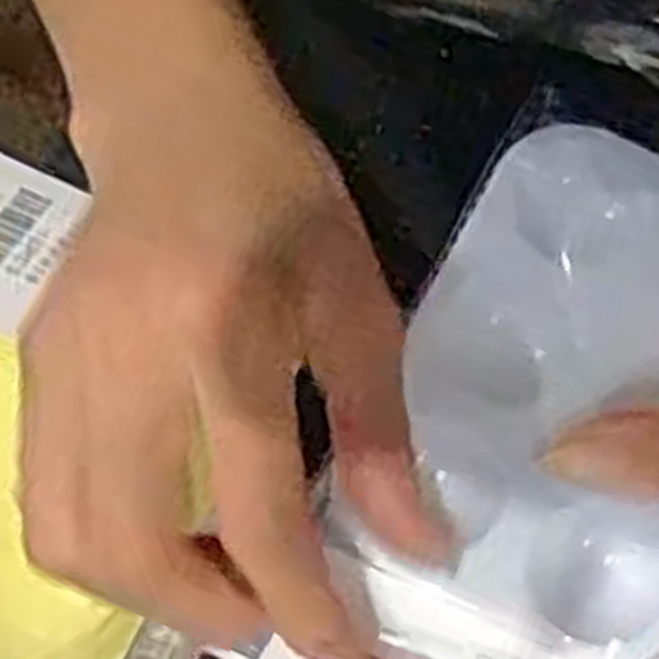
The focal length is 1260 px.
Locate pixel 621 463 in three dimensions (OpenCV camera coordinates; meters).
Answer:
(0.066, 0.030, 0.279)

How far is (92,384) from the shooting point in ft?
0.81

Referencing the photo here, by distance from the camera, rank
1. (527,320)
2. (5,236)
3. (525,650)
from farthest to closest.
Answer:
1. (5,236)
2. (527,320)
3. (525,650)

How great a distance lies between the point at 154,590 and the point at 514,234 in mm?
125

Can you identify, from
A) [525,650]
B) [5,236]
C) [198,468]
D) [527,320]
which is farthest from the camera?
[5,236]

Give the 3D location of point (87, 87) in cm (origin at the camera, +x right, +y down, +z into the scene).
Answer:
(-5.6, -5.6, 30.4)

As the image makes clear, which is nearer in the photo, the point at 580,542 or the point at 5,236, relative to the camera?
the point at 580,542

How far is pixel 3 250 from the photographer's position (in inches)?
15.39

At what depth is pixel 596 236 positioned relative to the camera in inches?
12.13

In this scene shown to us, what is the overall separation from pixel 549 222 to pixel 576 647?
0.342 feet

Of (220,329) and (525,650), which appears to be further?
(525,650)

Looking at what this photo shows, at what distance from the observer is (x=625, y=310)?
11.95 inches

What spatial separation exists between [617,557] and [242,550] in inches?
3.59

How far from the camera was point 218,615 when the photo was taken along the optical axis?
25.0 centimetres

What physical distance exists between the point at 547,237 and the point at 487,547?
0.08 meters

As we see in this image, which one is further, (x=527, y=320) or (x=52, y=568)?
(x=527, y=320)

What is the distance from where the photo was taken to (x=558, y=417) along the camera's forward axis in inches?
11.58

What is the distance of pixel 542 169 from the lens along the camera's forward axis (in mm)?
312

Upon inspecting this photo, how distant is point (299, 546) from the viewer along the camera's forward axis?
247mm

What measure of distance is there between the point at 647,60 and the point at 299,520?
5.12 inches

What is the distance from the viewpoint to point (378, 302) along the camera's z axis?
0.28 m

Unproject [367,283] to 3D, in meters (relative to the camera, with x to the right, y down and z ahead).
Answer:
(0.008, -0.010, 0.275)
